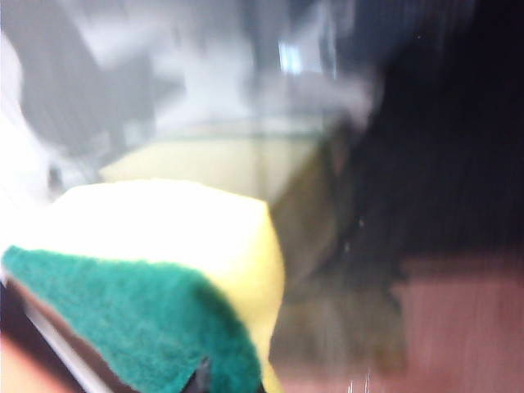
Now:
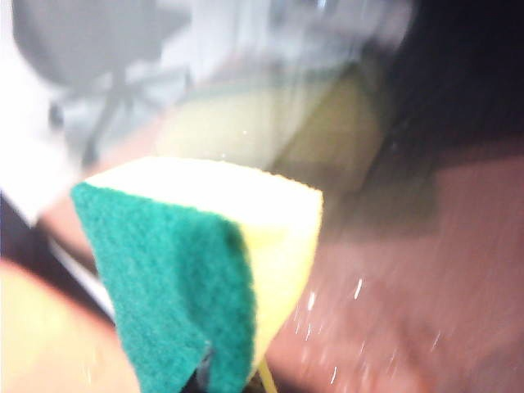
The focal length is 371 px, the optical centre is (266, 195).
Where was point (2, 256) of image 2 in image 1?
out of view
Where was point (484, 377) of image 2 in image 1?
out of view
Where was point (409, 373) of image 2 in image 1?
out of view
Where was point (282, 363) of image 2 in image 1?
out of view
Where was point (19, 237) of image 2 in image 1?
out of view
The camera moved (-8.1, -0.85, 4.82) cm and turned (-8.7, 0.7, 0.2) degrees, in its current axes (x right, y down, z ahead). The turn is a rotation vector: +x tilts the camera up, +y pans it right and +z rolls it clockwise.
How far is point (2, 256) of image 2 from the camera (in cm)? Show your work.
In image 1: out of view, so can't triangulate
Depth by eye ≈ 43.5 cm
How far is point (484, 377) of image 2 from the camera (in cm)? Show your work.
In image 1: out of view, so can't triangulate
Depth by eye ≈ 33.5 cm
